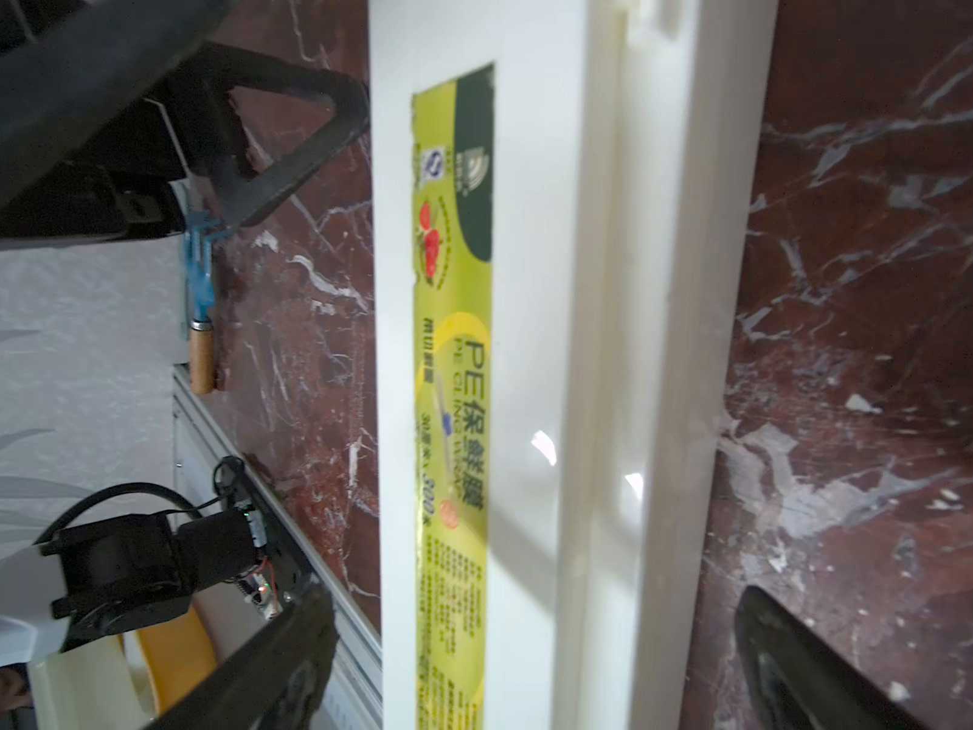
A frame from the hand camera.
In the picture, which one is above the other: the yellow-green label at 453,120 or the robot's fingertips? the yellow-green label at 453,120
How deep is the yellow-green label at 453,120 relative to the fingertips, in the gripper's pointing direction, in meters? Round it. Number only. 0.05
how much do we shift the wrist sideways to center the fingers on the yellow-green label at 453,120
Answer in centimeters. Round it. left: 2
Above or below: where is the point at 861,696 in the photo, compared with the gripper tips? below
